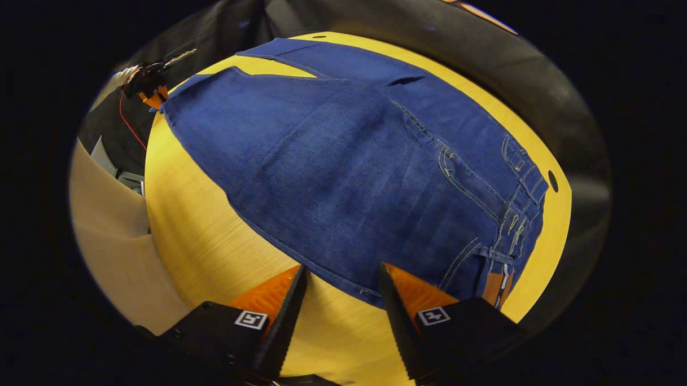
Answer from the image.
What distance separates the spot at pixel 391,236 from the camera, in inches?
5.6in
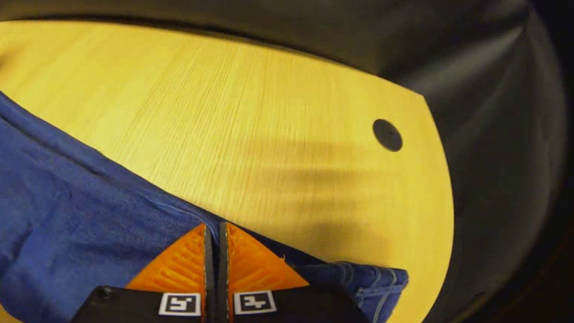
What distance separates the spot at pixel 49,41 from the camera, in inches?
7.0in
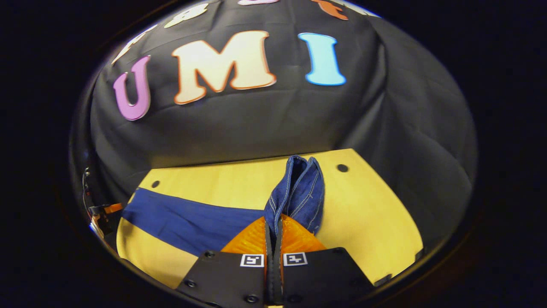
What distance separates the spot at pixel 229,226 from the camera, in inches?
11.4in
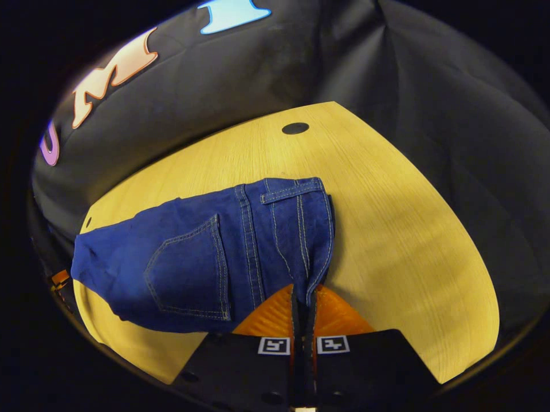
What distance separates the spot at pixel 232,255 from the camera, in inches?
6.9in
